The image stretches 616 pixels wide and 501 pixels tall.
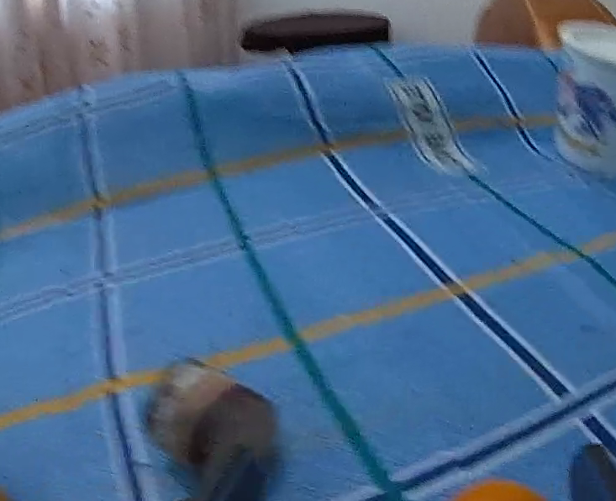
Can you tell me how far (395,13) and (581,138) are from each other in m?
2.155

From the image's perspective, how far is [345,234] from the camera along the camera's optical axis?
0.880 feet

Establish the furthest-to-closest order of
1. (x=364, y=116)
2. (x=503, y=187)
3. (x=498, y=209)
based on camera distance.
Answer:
1. (x=364, y=116)
2. (x=503, y=187)
3. (x=498, y=209)

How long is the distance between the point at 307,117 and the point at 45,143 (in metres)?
0.184

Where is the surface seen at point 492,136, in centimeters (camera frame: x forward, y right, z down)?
(36.4, 13.5, -8.9)

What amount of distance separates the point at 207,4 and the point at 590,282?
2240 mm

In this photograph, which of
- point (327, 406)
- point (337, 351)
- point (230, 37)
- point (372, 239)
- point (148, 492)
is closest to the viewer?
point (148, 492)

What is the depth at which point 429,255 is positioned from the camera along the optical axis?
24.7 centimetres

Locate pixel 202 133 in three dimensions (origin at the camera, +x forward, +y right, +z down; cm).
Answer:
(33.5, -7.2, -7.9)

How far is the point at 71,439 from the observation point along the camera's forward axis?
0.561 feet

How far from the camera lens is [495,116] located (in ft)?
1.213

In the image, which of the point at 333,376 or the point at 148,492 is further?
the point at 333,376

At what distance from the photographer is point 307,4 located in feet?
7.465

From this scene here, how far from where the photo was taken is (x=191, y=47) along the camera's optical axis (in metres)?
1.992

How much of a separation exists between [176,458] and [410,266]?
0.142 meters

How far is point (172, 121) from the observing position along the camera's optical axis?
1.094 feet

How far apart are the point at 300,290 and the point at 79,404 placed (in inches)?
4.31

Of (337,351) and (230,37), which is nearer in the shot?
(337,351)

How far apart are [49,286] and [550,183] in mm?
312

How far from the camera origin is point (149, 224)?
11.48 inches

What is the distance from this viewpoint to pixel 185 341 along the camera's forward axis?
21.1cm

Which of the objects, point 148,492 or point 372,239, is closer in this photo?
point 148,492

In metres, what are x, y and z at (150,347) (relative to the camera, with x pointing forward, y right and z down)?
(0.208, -0.067, 0.039)
